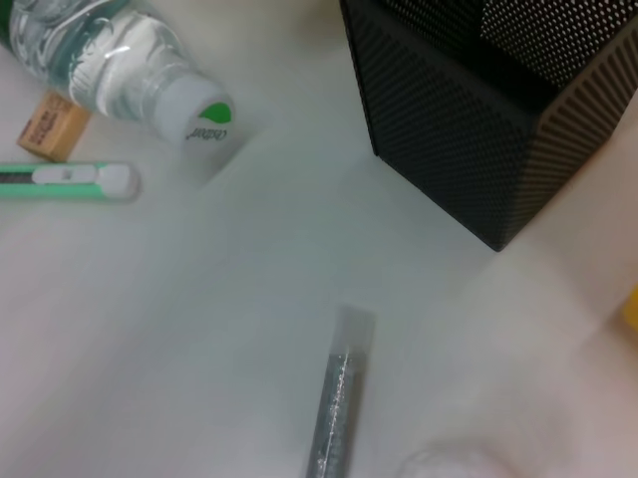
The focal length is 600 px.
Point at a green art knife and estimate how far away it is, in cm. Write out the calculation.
Location: (70, 179)
Edge pixels: (70, 163), (70, 198)
Span in the image = 198 - 163 = 35 px
Actual span: about 1.6 cm
Distance from the camera = focal length * actual span / span in the image = 600 * 1.6 / 35 = 27.4 cm
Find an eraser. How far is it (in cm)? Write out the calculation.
Location: (46, 123)
Edge pixels: (32, 116), (75, 141)
Span in the image = sqrt((75 - 32)^2 + (141 - 116)^2) = 50 px
Actual span: about 2.6 cm
Distance from the camera = focal length * actual span / span in the image = 600 * 2.6 / 50 = 31.2 cm
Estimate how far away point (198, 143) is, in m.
0.26
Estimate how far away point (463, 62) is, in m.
0.27
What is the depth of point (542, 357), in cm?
22.9
